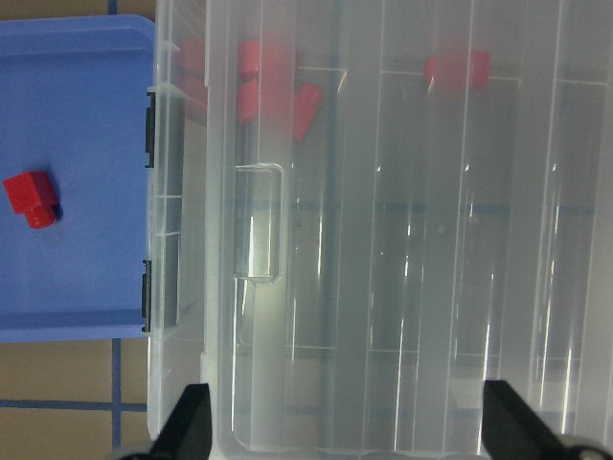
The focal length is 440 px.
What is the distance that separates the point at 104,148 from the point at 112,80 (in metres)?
0.072

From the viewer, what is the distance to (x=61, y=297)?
49.3 centimetres

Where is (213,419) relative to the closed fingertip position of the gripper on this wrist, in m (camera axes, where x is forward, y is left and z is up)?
(0.207, 0.092, -0.098)

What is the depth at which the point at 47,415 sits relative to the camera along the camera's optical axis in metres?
0.509

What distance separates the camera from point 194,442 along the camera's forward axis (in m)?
0.127

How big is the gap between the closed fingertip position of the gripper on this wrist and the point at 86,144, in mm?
430

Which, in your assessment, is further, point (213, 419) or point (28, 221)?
point (28, 221)

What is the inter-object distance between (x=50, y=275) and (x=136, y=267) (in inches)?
3.80

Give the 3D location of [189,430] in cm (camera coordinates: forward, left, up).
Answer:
(12.1, 3.3, -5.4)

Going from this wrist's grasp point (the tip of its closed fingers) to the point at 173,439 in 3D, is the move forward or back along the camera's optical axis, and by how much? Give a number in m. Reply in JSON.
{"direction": "back", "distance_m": 0.047}

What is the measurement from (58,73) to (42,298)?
9.64 inches

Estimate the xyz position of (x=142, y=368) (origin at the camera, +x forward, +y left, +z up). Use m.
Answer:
(0.504, 0.189, -0.155)

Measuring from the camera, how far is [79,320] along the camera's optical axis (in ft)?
1.584

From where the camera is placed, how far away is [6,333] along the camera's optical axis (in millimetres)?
472

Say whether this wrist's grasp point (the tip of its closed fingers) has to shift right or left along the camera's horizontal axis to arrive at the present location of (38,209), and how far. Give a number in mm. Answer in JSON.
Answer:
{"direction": "left", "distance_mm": 291}

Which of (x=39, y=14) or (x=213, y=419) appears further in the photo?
(x=39, y=14)

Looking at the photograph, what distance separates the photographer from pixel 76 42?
1.493 ft

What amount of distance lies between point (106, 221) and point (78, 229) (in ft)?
0.108

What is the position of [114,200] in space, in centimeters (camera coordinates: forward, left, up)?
(48.1, 21.1, 3.4)

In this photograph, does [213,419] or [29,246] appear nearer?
[213,419]

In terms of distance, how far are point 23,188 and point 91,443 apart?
298 mm

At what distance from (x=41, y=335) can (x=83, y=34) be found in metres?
0.317

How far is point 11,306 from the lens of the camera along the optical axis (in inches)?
19.40

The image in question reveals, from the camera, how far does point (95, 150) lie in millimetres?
476

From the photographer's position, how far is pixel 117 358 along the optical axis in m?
0.502
